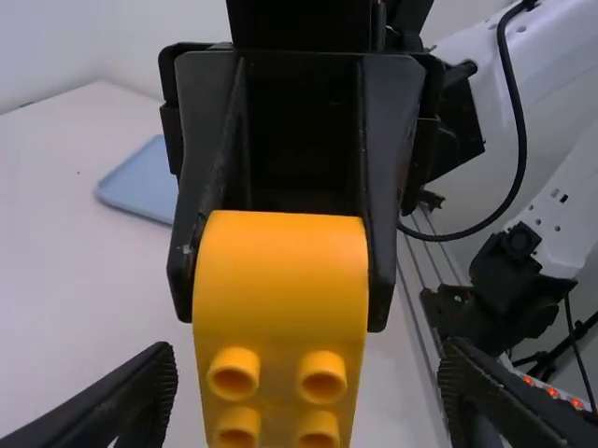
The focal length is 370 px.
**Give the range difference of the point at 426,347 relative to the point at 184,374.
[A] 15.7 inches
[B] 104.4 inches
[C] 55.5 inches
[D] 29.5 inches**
A

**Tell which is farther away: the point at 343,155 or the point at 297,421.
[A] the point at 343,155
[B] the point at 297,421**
A

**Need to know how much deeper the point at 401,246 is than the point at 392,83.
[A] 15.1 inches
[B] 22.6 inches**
B

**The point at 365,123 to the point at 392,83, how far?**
0.8 inches.

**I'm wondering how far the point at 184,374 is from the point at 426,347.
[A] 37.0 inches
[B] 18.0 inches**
B

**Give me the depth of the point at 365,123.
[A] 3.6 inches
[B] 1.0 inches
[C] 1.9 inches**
A

